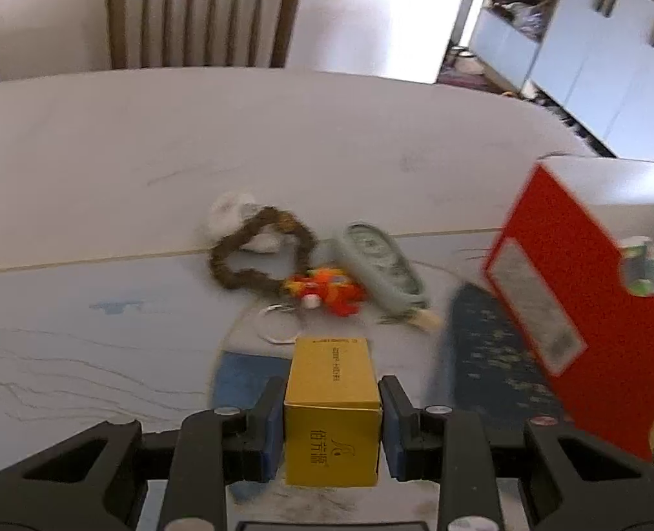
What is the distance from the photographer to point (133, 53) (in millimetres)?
997

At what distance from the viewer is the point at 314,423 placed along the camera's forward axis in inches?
4.93

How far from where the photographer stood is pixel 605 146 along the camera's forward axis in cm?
212.3

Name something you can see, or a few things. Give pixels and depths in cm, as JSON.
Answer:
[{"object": "yellow box", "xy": [332, 409], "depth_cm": 12.4}]

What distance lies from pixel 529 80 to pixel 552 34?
33.3 centimetres

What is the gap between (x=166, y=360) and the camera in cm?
26.6

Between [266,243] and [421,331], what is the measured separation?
12.1cm

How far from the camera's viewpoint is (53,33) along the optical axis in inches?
37.12

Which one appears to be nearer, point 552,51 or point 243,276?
point 243,276

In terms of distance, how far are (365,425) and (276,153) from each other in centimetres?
34.1

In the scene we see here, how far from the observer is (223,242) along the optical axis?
310mm

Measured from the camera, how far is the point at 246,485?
0.225 metres

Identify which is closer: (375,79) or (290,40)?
(375,79)

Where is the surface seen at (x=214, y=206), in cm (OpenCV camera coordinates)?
(-8.0, -4.2, 33.5)

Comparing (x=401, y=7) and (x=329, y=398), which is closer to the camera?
(x=329, y=398)

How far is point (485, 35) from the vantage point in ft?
9.086

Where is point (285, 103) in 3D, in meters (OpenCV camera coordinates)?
(-0.045, -0.174, 0.497)

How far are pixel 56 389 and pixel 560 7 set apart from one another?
2803mm
